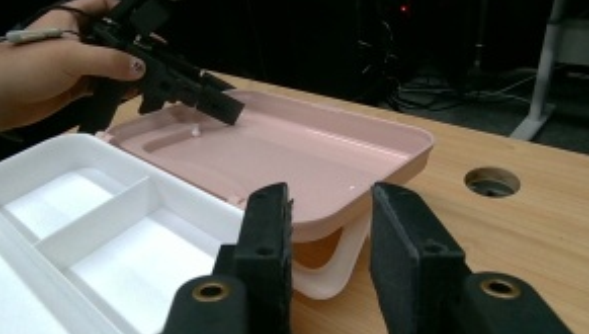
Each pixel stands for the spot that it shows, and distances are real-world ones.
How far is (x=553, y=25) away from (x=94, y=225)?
1626mm

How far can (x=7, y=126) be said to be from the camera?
354 mm

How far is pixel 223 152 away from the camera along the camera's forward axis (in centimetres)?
35.9

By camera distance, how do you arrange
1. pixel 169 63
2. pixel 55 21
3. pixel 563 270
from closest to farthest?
pixel 563 270 < pixel 55 21 < pixel 169 63

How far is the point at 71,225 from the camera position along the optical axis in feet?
0.77

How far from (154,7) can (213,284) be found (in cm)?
34.3

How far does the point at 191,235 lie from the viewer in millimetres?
251

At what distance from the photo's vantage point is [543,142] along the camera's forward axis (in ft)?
5.27

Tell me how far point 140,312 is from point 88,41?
24.6 centimetres

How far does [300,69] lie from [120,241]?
1.65 metres

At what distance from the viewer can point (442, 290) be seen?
2.83 inches

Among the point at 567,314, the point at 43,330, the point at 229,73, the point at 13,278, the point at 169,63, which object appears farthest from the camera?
the point at 229,73

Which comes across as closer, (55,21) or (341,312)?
(341,312)

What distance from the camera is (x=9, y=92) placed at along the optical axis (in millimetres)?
335

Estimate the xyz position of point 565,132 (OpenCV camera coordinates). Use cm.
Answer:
(101.1, -12.8, 163.9)

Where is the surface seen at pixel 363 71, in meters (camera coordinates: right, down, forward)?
(0.287, -0.396, 1.861)

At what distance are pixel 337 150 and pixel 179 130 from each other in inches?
5.65

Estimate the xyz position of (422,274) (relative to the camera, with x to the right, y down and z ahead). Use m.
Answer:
(0.021, 0.018, 0.071)

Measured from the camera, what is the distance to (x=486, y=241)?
0.36 m

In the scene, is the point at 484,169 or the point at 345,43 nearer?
the point at 484,169

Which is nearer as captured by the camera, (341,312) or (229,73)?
(341,312)

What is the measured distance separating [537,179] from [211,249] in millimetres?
328

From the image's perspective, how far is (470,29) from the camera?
6.372 feet
